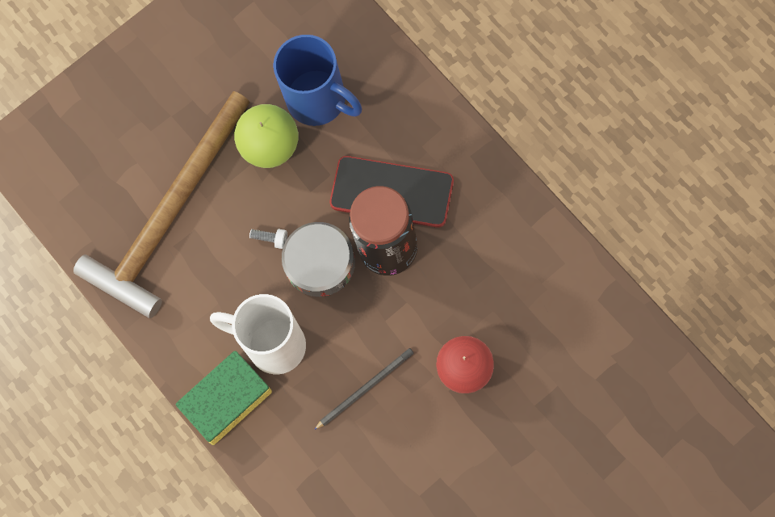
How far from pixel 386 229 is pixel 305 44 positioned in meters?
0.273

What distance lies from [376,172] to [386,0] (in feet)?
3.038

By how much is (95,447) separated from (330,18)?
0.959m

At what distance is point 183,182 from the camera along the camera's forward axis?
6.100 ft

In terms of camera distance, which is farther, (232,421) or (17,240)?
(17,240)

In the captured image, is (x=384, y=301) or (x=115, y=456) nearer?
(x=384, y=301)

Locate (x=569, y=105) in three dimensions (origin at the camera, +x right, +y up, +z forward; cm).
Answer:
(31.2, 26.2, 264.2)

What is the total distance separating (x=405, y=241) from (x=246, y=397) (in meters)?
0.261

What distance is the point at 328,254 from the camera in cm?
181.1

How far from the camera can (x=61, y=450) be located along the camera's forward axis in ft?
8.355

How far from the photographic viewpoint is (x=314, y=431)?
1792 mm

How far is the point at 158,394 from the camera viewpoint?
2.560m

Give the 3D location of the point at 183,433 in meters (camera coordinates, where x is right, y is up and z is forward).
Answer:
(-0.336, -0.288, 2.539)

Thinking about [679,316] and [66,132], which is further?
[679,316]

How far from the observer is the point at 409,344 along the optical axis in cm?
181.1

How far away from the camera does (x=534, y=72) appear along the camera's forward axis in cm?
266.3

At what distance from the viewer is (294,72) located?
1.888 meters

